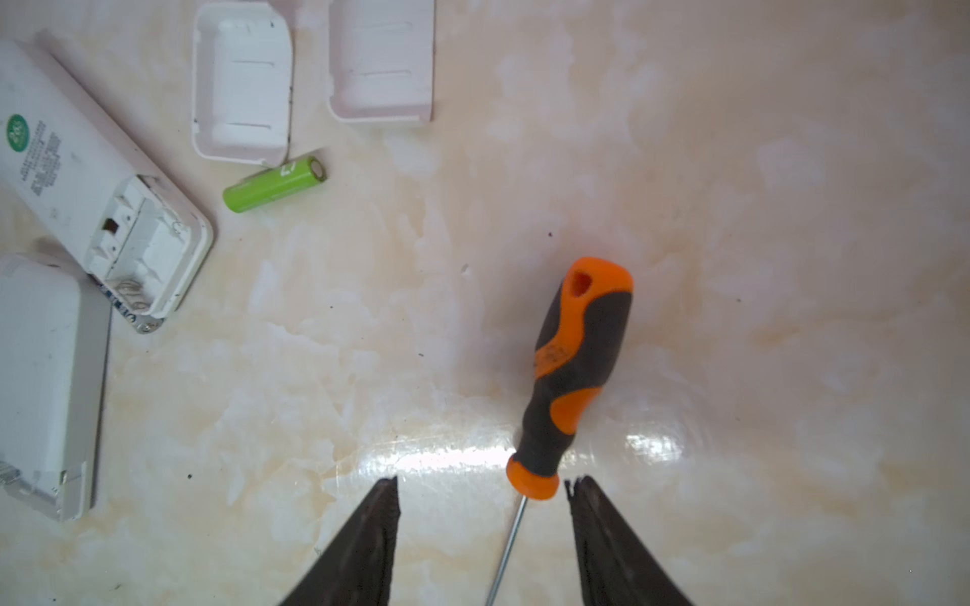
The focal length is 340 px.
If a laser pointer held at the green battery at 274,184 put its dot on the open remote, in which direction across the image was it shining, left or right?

left

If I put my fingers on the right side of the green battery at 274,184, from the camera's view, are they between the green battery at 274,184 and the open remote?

no

